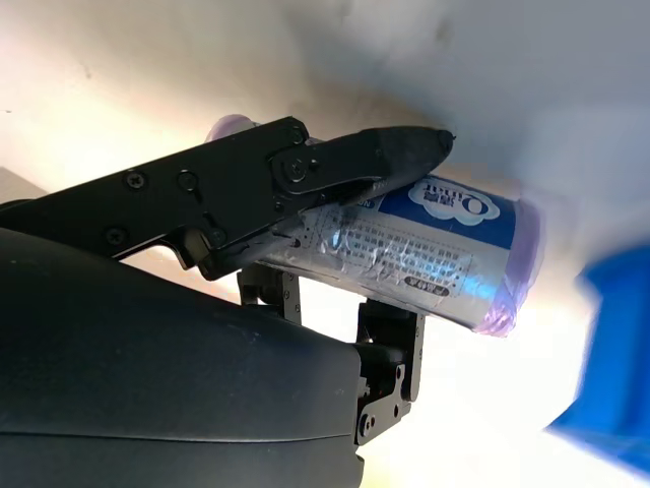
Who's farther from the camera here, pixel [462, 112] or pixel [488, 36]? Tell me briefly. Answer: I think pixel [462, 112].
Tell me which of pixel [519, 148] and pixel [154, 408] is more distant from the lens. Tell me briefly. Answer: Pixel [519, 148], it's more distant.
Distance from pixel [438, 74] to pixel [519, 148]? Roughly is fine. Tell me briefly. Answer: It's about 0.04 m.
What's the camera's distance to pixel [315, 78]? Roughly is fine. Tell me briefly. Answer: It's 0.15 m away.
What is the depth value of pixel [438, 74]? Roughly is fine. Tell me briefly. Answer: It's about 0.13 m away.
Where along the depth axis is pixel [588, 116], counting from the camera? Roughly is fine. Tell me briefly. Answer: Estimated at 0.12 m.
Can you measure pixel [488, 36] to pixel [154, 408]? Roughly is fine. Tell me briefly. Answer: It comes to 0.12 m.
Not the pixel distance, the real one: how far is pixel [315, 78] from pixel [588, 116]? Roughly is fine. Tell me briefly. Answer: 0.09 m or so.
